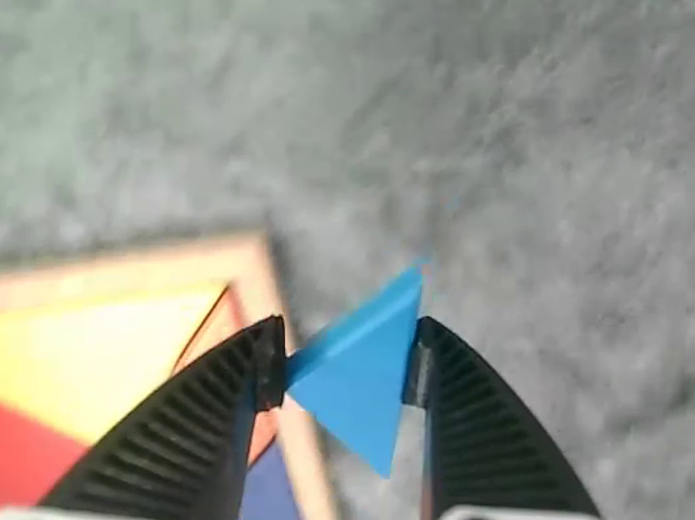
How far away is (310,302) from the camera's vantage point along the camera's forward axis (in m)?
0.162

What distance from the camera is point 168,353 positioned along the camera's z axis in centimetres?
15.9

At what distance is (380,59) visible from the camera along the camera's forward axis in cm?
13.3

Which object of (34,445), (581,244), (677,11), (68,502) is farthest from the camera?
(34,445)

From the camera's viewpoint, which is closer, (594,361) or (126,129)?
(126,129)

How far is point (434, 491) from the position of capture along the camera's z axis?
0.275ft

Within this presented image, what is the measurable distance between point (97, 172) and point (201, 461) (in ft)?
0.289

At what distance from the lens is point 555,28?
13.0 cm

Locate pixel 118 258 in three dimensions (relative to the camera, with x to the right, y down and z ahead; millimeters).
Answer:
(-58, -1, 149)

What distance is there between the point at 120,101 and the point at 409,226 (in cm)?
7.6

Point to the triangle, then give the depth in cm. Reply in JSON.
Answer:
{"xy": [354, 373], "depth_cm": 12.0}

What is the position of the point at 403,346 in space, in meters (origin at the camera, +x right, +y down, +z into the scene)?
(0.011, 0.017, 0.117)

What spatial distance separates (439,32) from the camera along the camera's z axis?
0.130 m

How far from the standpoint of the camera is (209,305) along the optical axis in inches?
5.99

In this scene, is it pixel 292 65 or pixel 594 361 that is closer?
pixel 292 65

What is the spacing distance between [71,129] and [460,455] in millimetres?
115

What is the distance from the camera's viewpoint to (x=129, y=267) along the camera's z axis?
0.148 m
